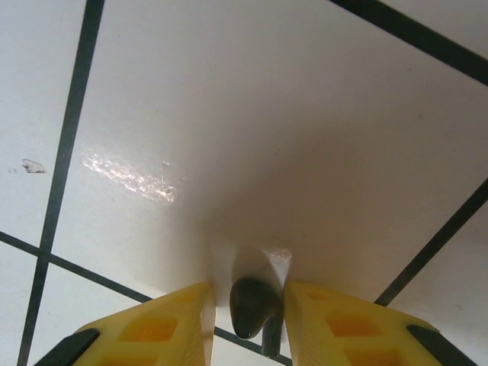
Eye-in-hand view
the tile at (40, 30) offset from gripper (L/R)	49 mm to the left
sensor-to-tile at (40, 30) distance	68 mm
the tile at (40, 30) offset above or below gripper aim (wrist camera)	74 mm up
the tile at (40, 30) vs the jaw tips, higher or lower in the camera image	higher
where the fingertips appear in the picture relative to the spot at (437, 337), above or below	above
